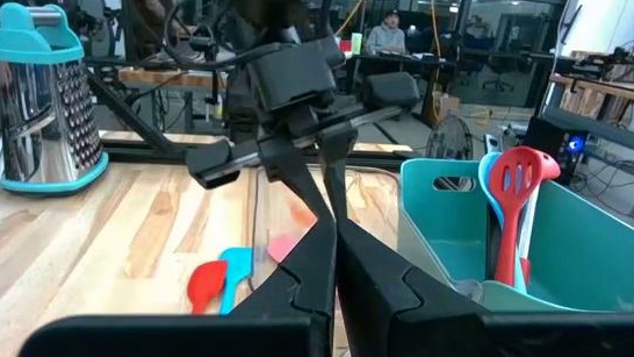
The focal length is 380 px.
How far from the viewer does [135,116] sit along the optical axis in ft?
2.193

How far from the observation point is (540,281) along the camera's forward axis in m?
0.459

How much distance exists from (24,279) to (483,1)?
15.469ft

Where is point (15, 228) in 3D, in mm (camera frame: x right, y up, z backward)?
(-375, -62, -457)

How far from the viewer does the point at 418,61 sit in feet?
12.326

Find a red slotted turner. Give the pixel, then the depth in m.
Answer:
(514, 205), 0.407 m

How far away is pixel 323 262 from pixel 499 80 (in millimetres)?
4883

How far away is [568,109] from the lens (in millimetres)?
3087

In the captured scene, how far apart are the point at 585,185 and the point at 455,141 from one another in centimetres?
159.5

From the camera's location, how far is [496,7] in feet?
13.472

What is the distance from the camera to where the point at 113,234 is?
1.539ft

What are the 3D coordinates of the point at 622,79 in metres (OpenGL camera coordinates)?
(2.373, 0.766, -2.949)

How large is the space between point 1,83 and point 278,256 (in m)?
0.433

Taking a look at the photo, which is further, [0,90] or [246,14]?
[0,90]

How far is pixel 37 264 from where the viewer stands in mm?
402

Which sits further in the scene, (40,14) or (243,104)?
(243,104)

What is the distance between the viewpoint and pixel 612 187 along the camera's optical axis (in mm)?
3241

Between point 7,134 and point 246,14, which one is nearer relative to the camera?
point 246,14
